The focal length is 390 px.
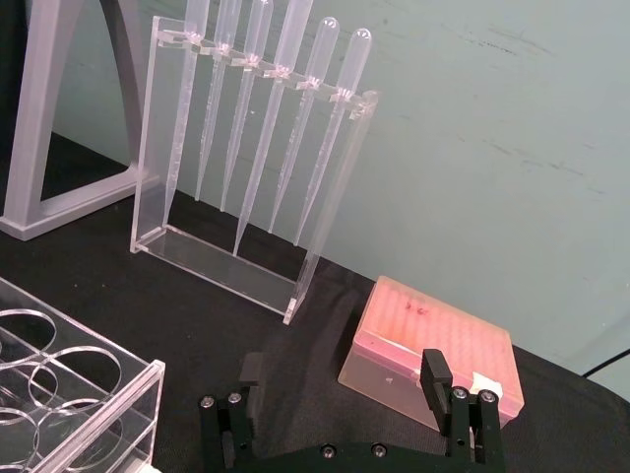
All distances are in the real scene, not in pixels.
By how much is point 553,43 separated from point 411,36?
180mm

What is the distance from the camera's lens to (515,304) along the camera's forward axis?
629mm

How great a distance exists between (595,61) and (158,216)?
0.546 metres

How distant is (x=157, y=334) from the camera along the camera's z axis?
0.261 m

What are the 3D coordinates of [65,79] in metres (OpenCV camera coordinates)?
(-0.534, -0.339, 0.823)

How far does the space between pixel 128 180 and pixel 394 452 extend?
0.408 meters

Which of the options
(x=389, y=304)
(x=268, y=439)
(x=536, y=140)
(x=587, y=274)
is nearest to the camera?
(x=268, y=439)

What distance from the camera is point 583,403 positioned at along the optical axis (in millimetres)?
311

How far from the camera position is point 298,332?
0.293 meters

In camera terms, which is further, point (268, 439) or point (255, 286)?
point (255, 286)

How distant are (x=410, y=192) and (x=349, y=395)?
0.431m

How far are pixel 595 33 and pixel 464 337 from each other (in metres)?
0.450

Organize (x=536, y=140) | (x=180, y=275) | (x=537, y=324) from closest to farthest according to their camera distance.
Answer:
(x=180, y=275)
(x=536, y=140)
(x=537, y=324)

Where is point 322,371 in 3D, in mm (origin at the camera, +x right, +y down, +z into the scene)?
(5, 93, 266)

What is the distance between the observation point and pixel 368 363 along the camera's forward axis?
0.245 meters

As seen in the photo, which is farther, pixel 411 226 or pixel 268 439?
pixel 411 226

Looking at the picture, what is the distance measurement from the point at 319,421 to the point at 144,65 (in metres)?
0.352

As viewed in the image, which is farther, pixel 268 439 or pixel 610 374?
pixel 610 374

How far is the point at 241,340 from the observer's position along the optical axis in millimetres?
273

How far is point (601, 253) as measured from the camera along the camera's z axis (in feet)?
1.825

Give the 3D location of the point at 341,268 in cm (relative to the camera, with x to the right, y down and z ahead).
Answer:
(2.6, 3.1, 38.5)

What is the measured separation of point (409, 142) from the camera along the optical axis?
60.0 centimetres

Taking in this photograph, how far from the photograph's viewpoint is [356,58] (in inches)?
9.10
